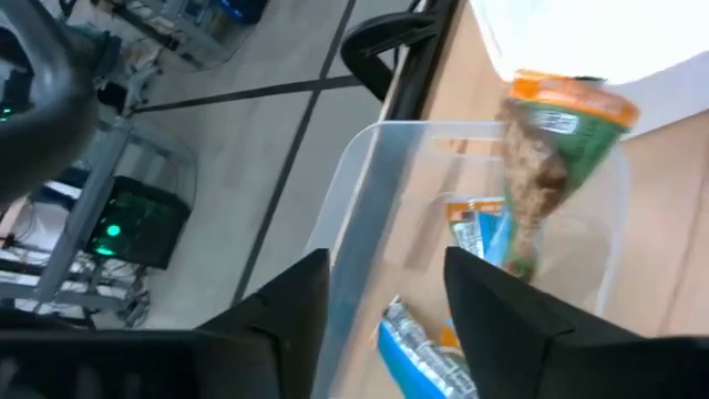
find the forward offset of the shiny foil-wrapped bar at (543, 166) from the fingertips along the gripper's pointing direction 0.029 m.
Does the direction the gripper faces take it within 0.04 m of the shiny foil-wrapped bar at (543, 166)? (yes/no) no
